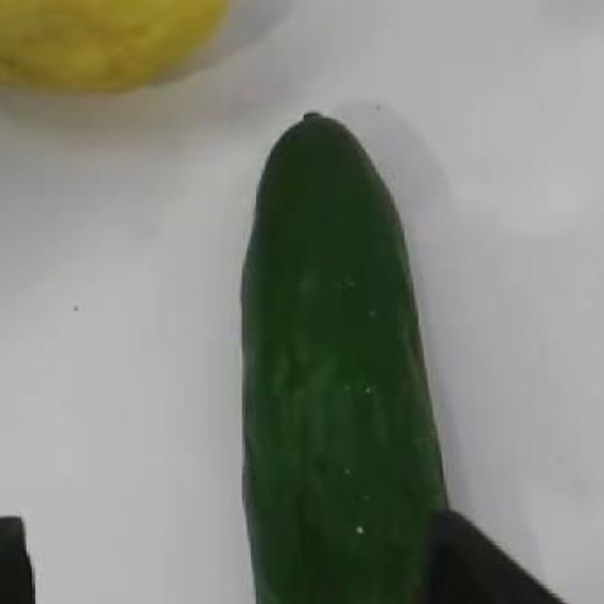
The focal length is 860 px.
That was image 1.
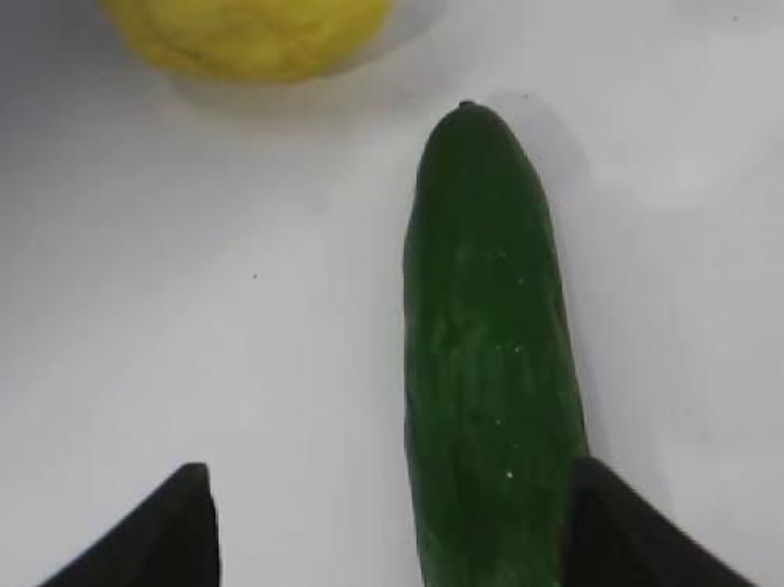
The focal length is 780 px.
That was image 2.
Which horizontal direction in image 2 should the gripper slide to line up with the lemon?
left
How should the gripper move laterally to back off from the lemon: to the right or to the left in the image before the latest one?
right
